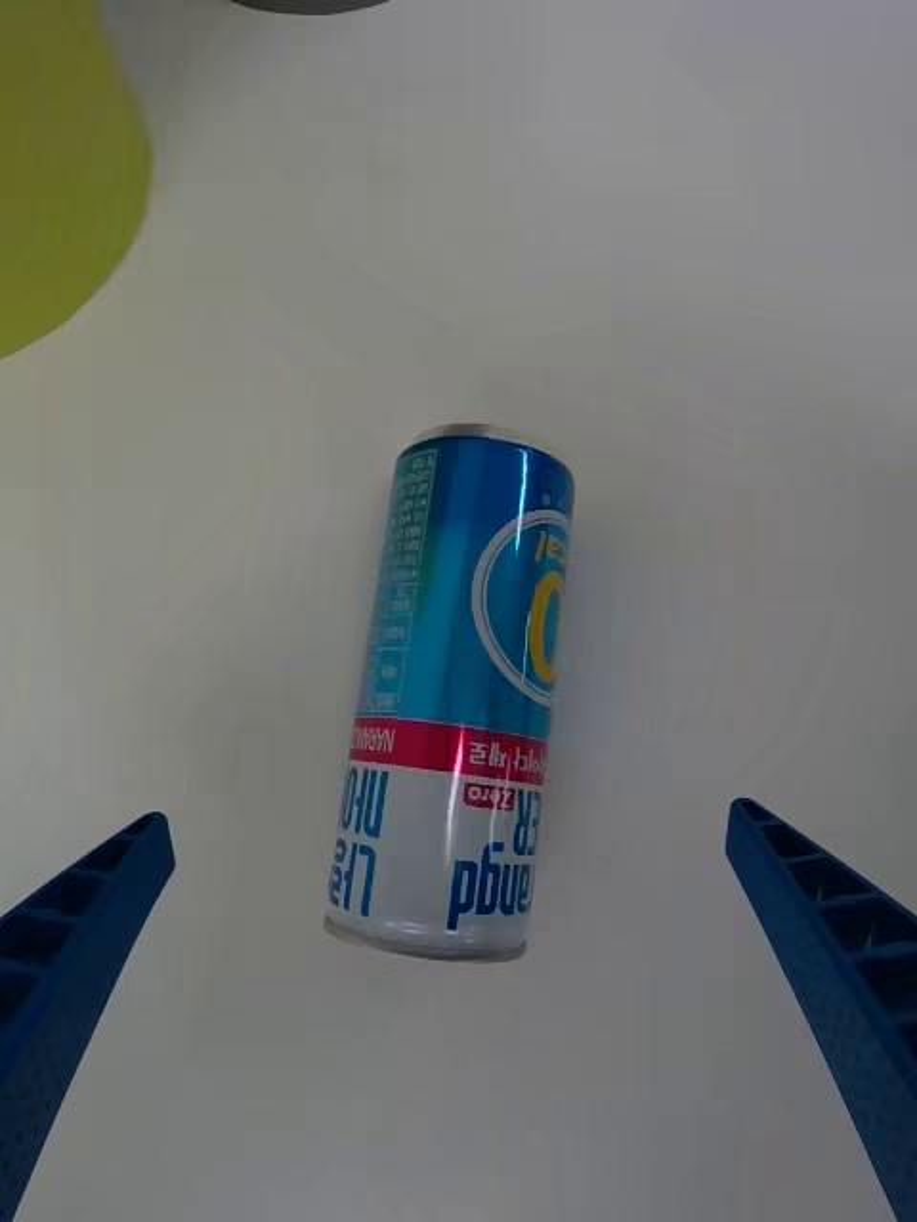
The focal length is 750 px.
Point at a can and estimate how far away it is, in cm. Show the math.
Pixel: (440, 804)
Opposite edges: (421, 955), (496, 430)
Size in pixels = √((496 − 421)² + (955 − 430)²) = 530 px
Physical size ≈ 13.0 cm
Depth = focal length × physical size / size in pixels = 750 × 13.0 / 530 = 18.4 cm
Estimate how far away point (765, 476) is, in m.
0.24
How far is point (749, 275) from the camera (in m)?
0.26
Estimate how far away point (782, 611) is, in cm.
22.7
